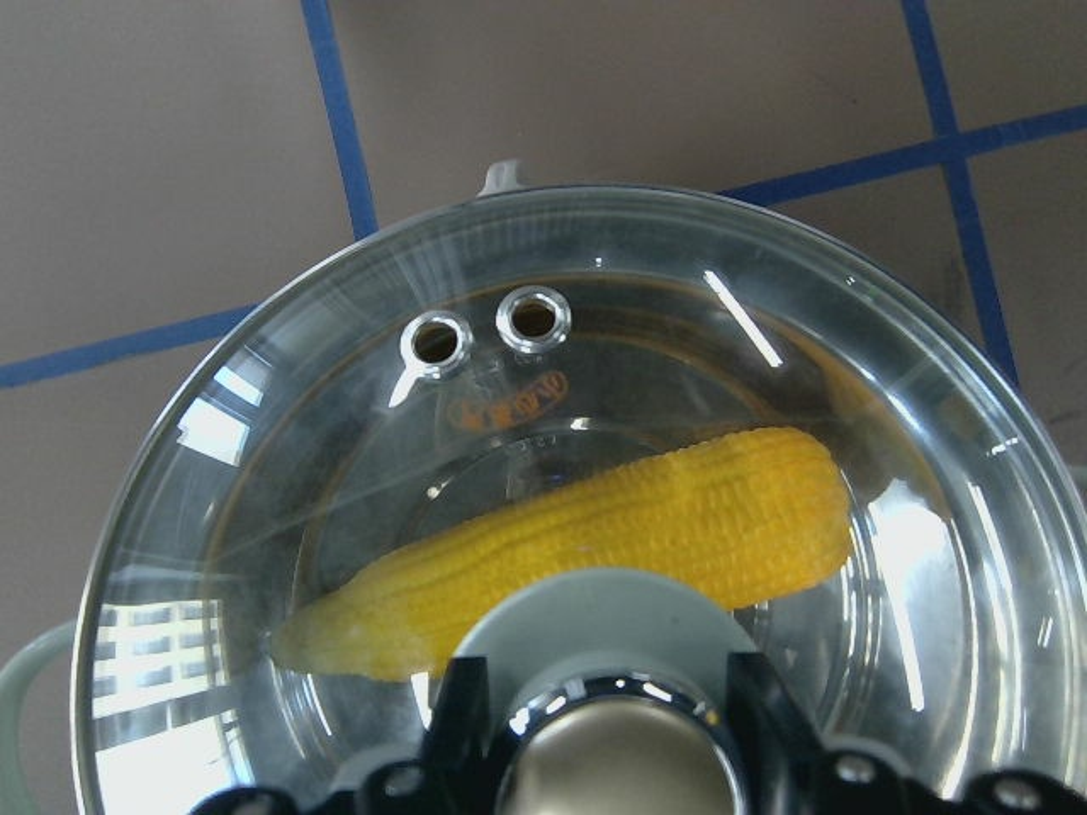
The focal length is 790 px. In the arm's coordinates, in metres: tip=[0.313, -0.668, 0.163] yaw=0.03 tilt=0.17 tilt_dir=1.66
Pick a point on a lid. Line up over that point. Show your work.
Lid: at (410, 326)
Going straight down, the gripper lands at: (606, 697)
Error right in the image ≈ -0.048 m
Error up in the image ≈ 0.083 m
Image right, in the arm's axes = (cos(yaw), sin(yaw)) = (cos(0.03), sin(0.03)) = (1.000, 0.030)
Image up, in the arm's axes = (-sin(yaw), cos(yaw)) = (-0.030, 1.000)
Move = error right × image right + error up × image up = -0.048 × (1.000, 0.030) + 0.083 × (-0.030, 1.000) = (-0.050, 0.082) m
New position = tip + move = (0.313, -0.668) + (-0.050, 0.082) = (0.263, -0.586) m
Length of the move = √((-0.050)² + 0.082²) = 0.096 m
Lined up before moving (within 0.02 m)? 0.096 ≥ 0.02, so no
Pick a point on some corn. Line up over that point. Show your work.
Corn: at (737, 517)
Going straight down, the gripper lands at: (606, 697)
Error right in the image ≈ 0.040 m
Error up in the image ≈ 0.032 m
Image right, in the arm's axes = (cos(yaw), sin(yaw)) = (cos(0.03), sin(0.03)) = (1.000, 0.030)
Image up, in the arm's axes = (-sin(yaw), cos(yaw)) = (-0.030, 1.000)
Move = error right × image right + error up × image up = 0.040 × (1.000, 0.030) + 0.032 × (-0.030, 1.000) = (0.039, 0.033) m
New position = tip + move = (0.313, -0.668) + (0.039, 0.033) = (0.352, -0.635) m
Length of the move = √(0.039² + 0.033²) = 0.051 m
Lined up before moving (within 0.02 m)? 0.051 ≥ 0.02, so no
